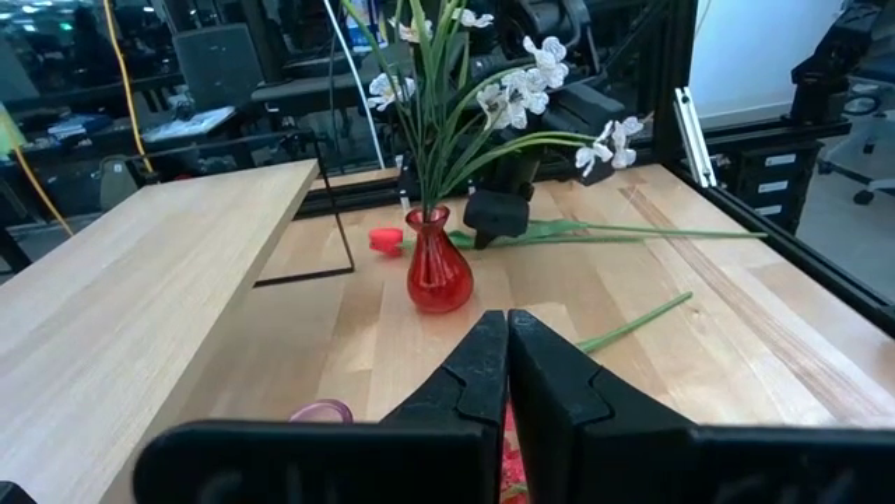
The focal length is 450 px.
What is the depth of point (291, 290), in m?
0.551
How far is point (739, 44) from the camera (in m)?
2.564
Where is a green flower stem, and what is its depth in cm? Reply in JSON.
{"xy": [635, 326], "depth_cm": 41.0}
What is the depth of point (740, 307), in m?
0.412
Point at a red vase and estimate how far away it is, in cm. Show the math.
Position in the image: (439, 275)
Endpoints: (412, 260), (464, 259)
Span in pixels = √((464 − 412)² + (260 − 259)²) = 52 px
True span ≈ 5.2 cm
Distance from the camera = focal length × true span ÷ span in pixels = 450 × 5.2 ÷ 52 = 45.0 cm
